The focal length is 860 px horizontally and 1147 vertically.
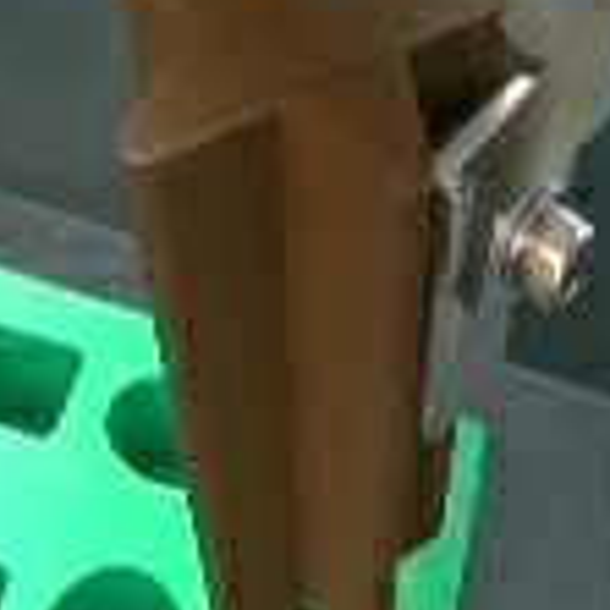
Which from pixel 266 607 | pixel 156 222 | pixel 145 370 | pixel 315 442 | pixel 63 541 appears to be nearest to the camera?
pixel 156 222

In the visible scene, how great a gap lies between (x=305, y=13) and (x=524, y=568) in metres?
0.28

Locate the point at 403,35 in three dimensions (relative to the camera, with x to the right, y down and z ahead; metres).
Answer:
(0.013, -0.026, 0.115)

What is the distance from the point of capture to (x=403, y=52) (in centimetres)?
11.3

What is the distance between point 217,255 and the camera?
0.368 ft

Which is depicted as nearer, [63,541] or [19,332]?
[63,541]

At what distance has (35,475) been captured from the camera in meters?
0.32

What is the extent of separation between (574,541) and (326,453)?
0.27 metres

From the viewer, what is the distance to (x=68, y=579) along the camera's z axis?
30.1cm

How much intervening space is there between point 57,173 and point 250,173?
0.37 meters

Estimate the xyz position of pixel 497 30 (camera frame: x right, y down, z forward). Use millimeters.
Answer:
(26, -27, 119)

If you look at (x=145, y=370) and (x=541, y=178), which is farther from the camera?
(x=145, y=370)

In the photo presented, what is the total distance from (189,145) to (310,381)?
36 millimetres

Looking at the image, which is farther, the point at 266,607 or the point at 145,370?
the point at 145,370

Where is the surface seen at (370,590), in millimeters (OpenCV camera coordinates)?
(11, 37, 143)

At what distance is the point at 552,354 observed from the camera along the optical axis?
40.2 cm

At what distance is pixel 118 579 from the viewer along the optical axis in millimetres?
309

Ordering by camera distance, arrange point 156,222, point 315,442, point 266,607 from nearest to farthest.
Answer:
point 156,222, point 315,442, point 266,607

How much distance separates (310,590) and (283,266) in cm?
5.8

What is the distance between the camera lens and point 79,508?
0.32 m

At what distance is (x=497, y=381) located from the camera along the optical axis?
40.6cm

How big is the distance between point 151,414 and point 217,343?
0.25 m

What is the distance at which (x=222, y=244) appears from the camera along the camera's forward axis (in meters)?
0.11
